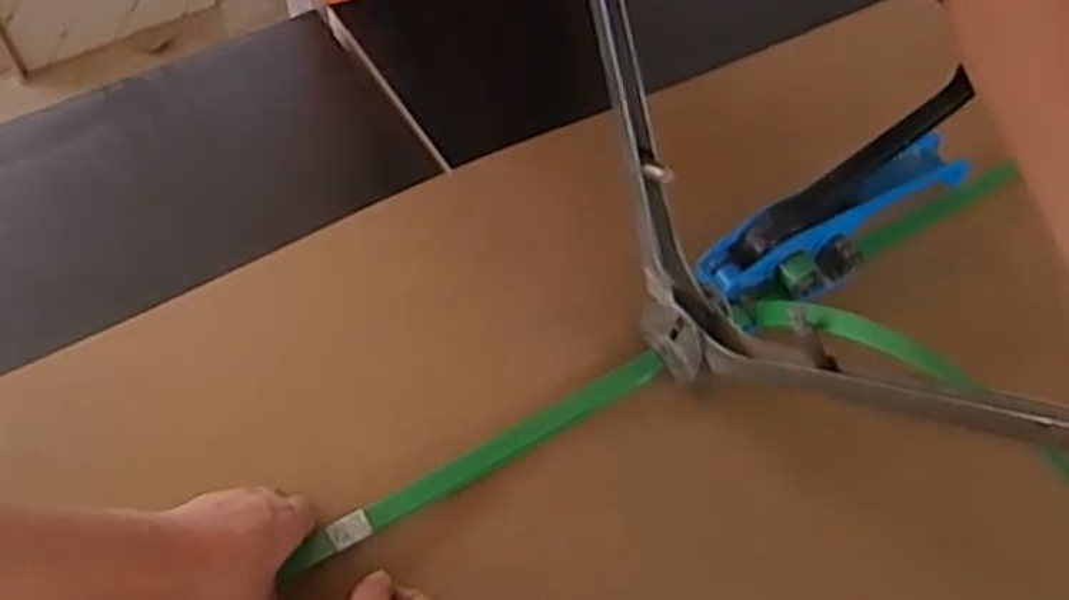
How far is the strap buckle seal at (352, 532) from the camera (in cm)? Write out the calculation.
Edges: (330, 540), (369, 520)
Actual size ≈ 2.8 cm
Size in pixels = √((369 - 330)² + (540 - 520)²) = 44 px
Focal length ≈ 920 px
Depth = focal length · actual size / size in pixels = 920 · 2.8 / 44 = 58.5 cm
